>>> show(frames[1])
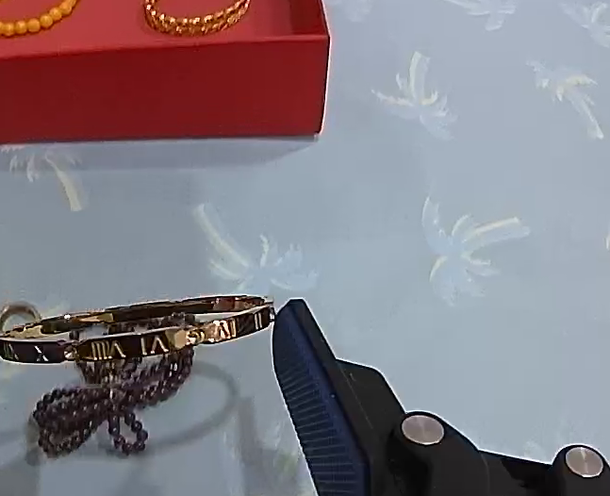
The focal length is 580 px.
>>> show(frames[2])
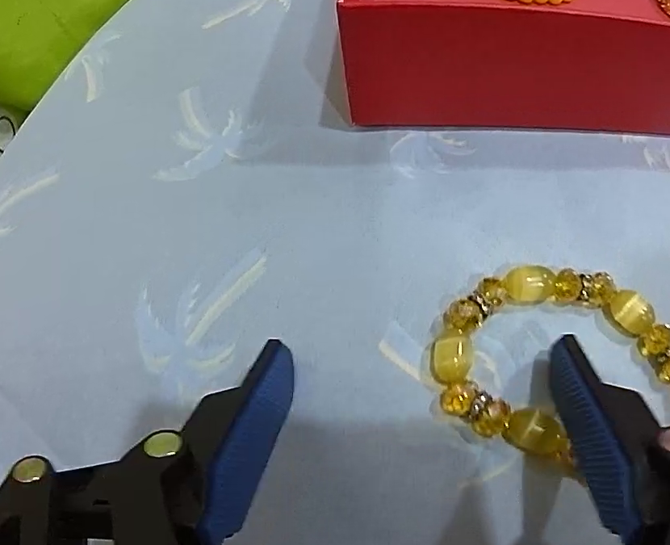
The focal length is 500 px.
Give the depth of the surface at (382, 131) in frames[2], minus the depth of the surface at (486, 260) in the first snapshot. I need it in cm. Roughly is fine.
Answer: -5
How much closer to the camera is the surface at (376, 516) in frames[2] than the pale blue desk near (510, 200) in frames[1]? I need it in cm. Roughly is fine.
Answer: 13
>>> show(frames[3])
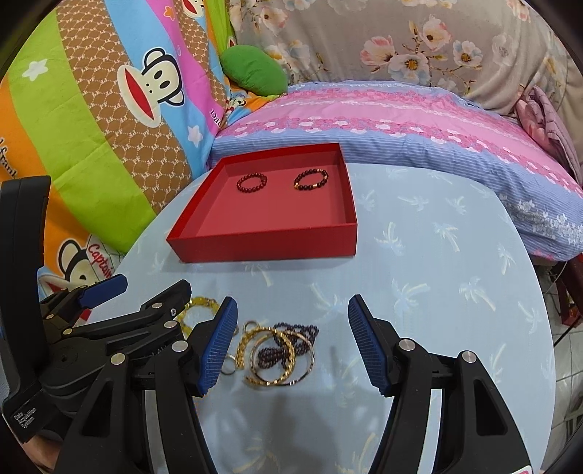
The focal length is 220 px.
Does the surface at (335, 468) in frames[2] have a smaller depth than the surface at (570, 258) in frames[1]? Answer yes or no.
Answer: yes
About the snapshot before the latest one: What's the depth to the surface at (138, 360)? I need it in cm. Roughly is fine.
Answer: 13
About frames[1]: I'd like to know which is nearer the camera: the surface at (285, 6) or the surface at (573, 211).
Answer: surface at (573, 211)
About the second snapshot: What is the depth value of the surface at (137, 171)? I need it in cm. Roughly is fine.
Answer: 17
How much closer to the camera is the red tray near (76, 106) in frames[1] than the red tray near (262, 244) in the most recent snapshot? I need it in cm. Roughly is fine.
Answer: 4
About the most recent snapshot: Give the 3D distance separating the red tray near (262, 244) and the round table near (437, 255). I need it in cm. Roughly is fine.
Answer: 21
